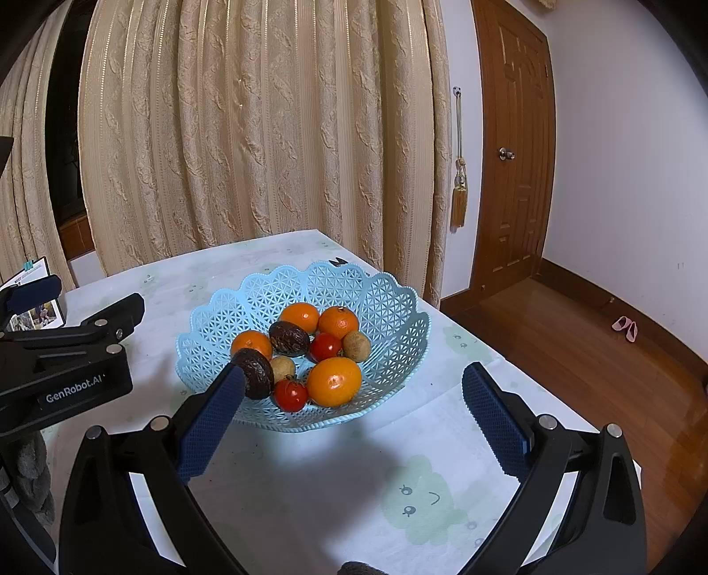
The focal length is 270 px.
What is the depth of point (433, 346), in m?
0.254
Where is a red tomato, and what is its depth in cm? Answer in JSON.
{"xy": [291, 394], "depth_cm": 18.4}
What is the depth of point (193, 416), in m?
0.067
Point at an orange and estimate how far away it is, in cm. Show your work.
Position in the image: (335, 378)
Edge pixels: (307, 382), (361, 382)
Size in pixels = 361 - 307 = 54 px
Real size ≈ 3.9 cm
Depth = focal length · real size / size in pixels = 270 · 3.9 / 54 = 19.5 cm
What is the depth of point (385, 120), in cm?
76.8
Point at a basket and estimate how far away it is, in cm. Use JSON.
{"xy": [384, 306], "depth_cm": 26.7}
